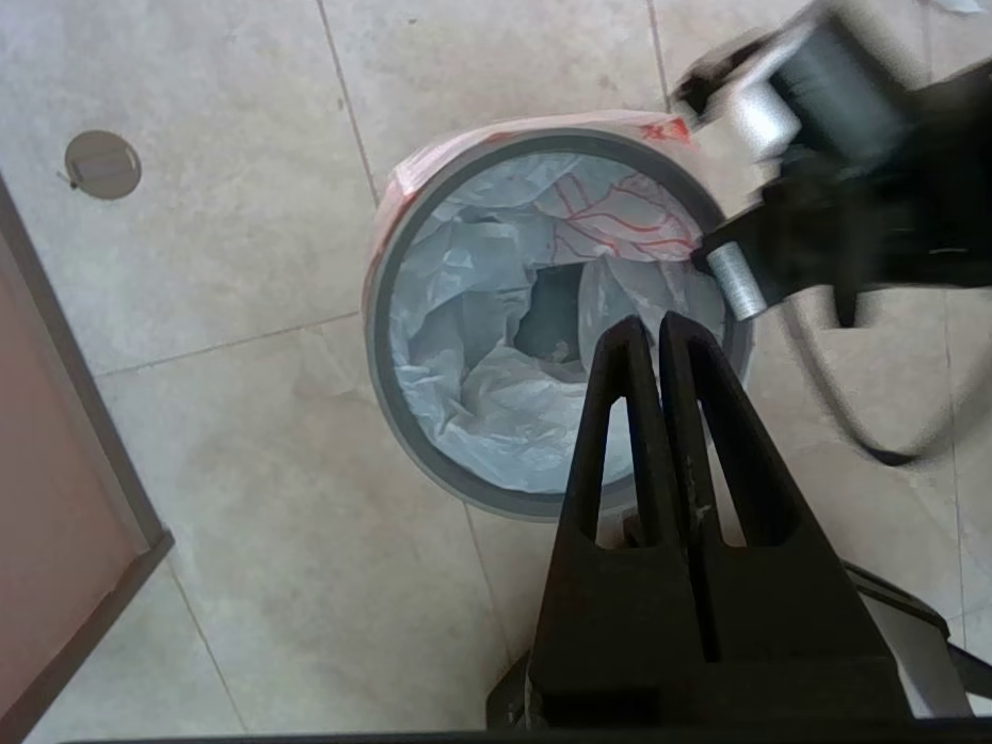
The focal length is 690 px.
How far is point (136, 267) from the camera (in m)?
0.65
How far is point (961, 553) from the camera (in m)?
0.92
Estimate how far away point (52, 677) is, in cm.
52.9
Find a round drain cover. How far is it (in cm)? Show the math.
Position in the image: (102, 164)
Opposite edges: (102, 130), (102, 200)
Apparent size = 200 − 130 = 70 px
Physical size ≈ 6.1 cm
Distance from the camera = focal length × physical size / apparent size = 690 × 6.1 / 70 = 60.1 cm
